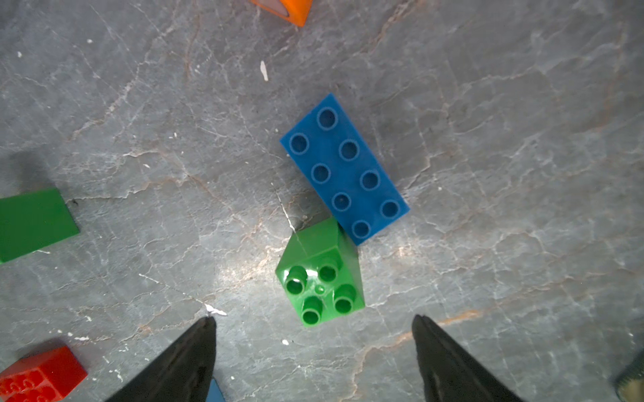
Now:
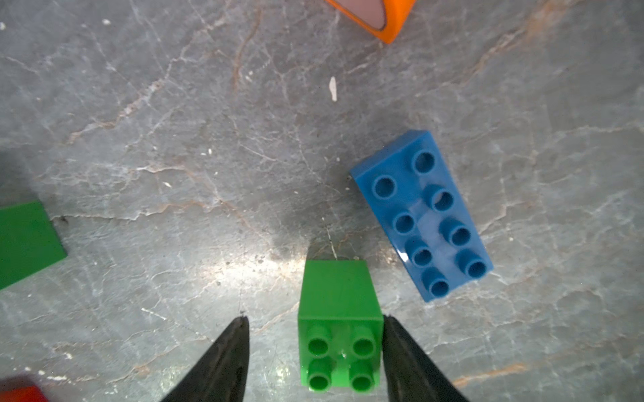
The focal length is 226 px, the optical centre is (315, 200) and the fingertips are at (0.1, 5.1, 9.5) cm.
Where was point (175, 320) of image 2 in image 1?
[165, 282]
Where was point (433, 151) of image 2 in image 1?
[333, 108]
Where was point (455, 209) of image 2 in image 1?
[361, 156]
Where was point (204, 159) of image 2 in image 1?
[171, 141]
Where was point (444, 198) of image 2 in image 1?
[350, 148]
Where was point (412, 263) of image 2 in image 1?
[334, 207]
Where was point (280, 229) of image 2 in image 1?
[238, 196]
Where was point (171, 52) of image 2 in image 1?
[138, 57]
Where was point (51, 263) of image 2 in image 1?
[66, 237]
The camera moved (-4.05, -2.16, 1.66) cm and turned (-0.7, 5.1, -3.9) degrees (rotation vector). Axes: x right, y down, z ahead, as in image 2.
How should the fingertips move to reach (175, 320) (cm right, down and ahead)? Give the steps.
Same point in image 1: (165, 282)
Lens distortion: small
Corrected for the turn = (165, 282) rotated by (0.7, -5.1, 3.9) degrees = (129, 273)
Parallax in y = 273 - 320 = -47 px
Pixels from centre = 273 - 200 = 73 px
Depth = (focal length * move down - pixels from centre * move ahead) / parallax = (226 * (-2.16) - 73 * 1.66) / (-47) = (-488.16 - 121.18) / (-47) = -609.34 / (-47) = 13.0 cm
Right of the camera ≈ -8.1 cm
Down from the camera ≈ 6.4 cm
From the fingertips = (right, down, depth) - fingertips = (-8.1, 6.4, 13.0) - (0.1, 5.1, 9.5) = (-8.2, 1.3, 3.5) cm
Between the fingers? no
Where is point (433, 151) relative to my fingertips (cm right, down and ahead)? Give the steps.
Same point in image 1: (333, 108)
Lens distortion: small
Corrected for the turn = (333, 108) rotated by (0.7, -5.1, 3.9) degrees = (319, 106)
Parallax in x = 319 - 433 = -114 px
Pixels from centre = 319 - 315 = 4 px
Depth = (focal length * move right - pixels from centre * move ahead) / parallax = (226 * (-4.05) - 4 * 1.66) / (-114) = (-915.3 - 6.64) / (-114) = -921.94 / (-114) = 8.1 cm
Right of the camera ≈ 4.2 cm
Down from the camera ≈ -1.6 cm
From the fingertips = (right, down, depth) - fingertips = (4.2, -1.6, 8.1) - (0.1, 5.1, 9.5) = (4.1, -6.7, -1.4) cm
Between the fingers? no
